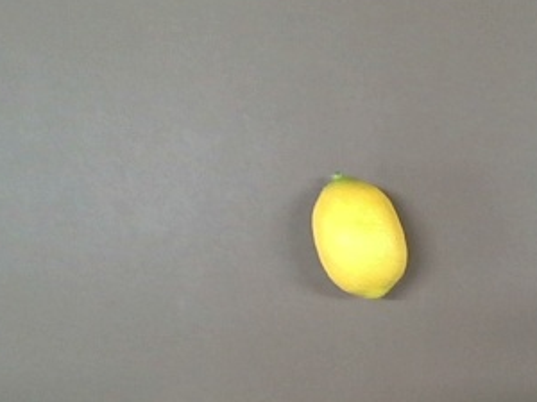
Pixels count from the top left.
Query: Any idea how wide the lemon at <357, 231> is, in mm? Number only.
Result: 61
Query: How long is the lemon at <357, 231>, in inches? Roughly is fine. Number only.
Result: 4
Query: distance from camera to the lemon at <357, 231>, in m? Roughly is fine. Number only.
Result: 0.48
